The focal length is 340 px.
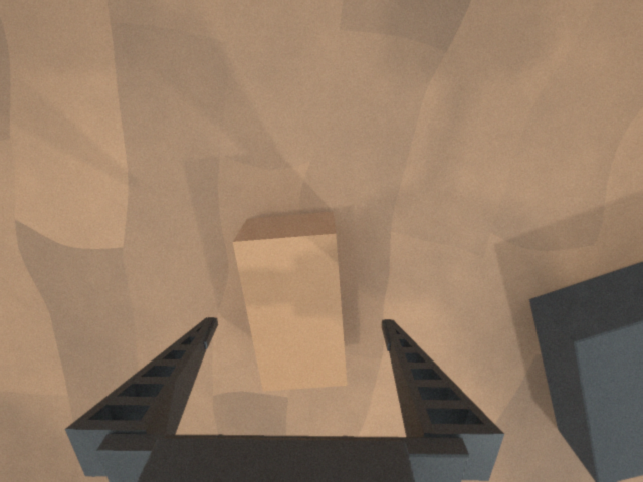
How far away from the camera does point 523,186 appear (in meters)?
0.196

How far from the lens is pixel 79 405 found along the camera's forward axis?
261 mm

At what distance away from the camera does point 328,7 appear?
0.530 ft

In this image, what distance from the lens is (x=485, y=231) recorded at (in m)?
0.206

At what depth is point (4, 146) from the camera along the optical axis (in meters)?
0.186

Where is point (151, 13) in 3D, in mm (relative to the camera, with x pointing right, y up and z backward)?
(-82, 109, -162)

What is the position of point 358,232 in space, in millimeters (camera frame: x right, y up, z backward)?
(22, 5, -206)

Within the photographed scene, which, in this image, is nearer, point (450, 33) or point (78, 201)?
point (450, 33)

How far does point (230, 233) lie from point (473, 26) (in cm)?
16.9

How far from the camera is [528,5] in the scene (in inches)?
6.36

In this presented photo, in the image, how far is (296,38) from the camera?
0.546 feet

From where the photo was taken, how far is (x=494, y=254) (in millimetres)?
212

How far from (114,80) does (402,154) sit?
15.6cm

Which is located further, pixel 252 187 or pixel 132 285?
pixel 132 285

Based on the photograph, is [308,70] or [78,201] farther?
[78,201]

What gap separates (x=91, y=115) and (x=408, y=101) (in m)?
0.168

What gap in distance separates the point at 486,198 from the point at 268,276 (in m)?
0.134

